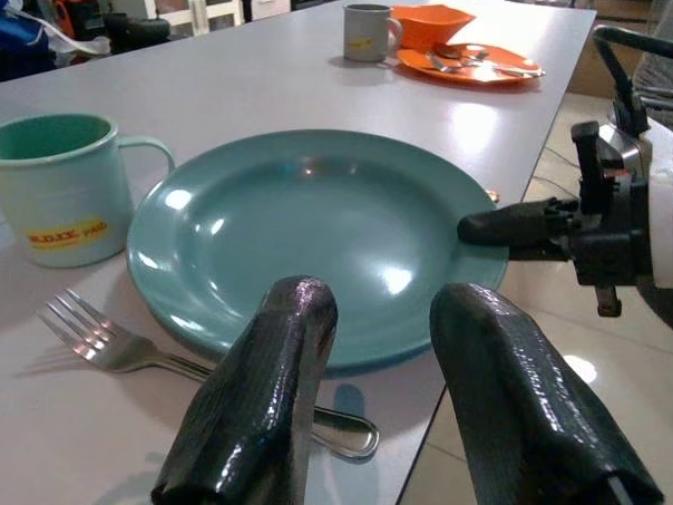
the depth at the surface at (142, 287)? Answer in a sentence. I'd estimate 24.0cm.
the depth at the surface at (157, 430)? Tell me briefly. 20.9cm or so.
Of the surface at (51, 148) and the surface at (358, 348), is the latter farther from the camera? nope
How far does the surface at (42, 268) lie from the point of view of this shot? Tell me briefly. Roughly 29.6cm from the viewpoint.
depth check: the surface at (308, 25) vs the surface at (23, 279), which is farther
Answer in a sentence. The surface at (308, 25) is more distant.
